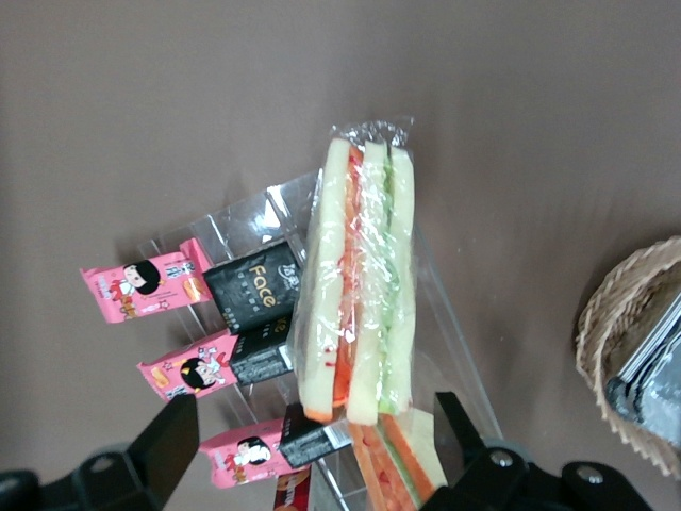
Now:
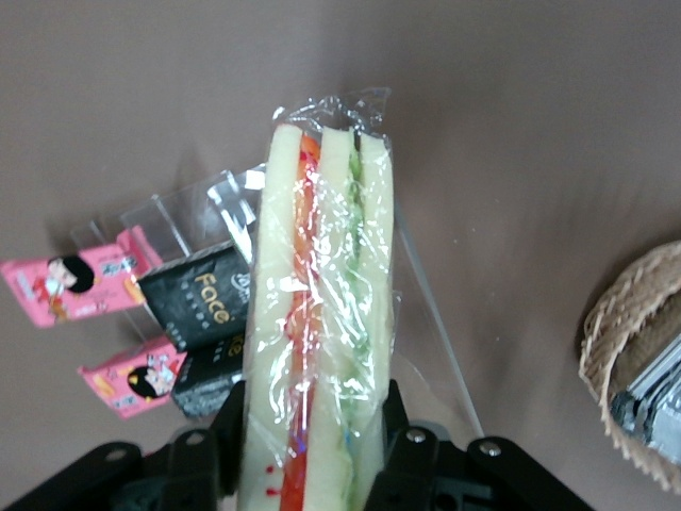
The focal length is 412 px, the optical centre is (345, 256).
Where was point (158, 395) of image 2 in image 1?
[205, 385]
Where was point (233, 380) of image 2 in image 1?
[280, 350]
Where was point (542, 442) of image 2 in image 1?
[550, 440]
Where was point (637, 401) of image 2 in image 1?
[628, 385]
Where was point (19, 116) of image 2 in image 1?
[102, 155]
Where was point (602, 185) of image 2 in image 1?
[581, 199]
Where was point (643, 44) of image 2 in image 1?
[601, 85]
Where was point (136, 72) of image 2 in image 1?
[196, 118]
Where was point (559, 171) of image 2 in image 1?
[543, 188]
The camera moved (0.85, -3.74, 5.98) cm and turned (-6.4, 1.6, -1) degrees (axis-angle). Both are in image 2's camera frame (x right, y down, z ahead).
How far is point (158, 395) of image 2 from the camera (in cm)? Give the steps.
Match in image 1: (205, 385)
Lens distortion: small
With the camera's turn undone = (205, 385) rotated by (6.4, -1.6, 1) degrees = (194, 334)
Shift in y = 334 - 395 = -61 px
Pixels from centre = 334 - 256 = 78 px
Depth = (focal length × move down - pixels from centre × move ahead) / shift = (412 × (-3.74) - 78 × 5.98) / (-61) = (-1540.88 - 466.44) / (-61) = -2007.32 / (-61) = 32.9 cm
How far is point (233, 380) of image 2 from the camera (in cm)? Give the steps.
Match in image 1: (280, 350)
Lens distortion: small
With the camera's turn undone = (280, 350) rotated by (6.4, -1.6, 1) degrees = (268, 302)
Shift in y = 302 - 380 = -78 px
Pixels from centre = 302 - 256 = 46 px
Depth = (focal length × move down - pixels from centre × move ahead) / shift = (412 × (-3.74) - 46 × 5.98) / (-78) = (-1540.88 - 275.08) / (-78) = -1815.96 / (-78) = 23.3 cm
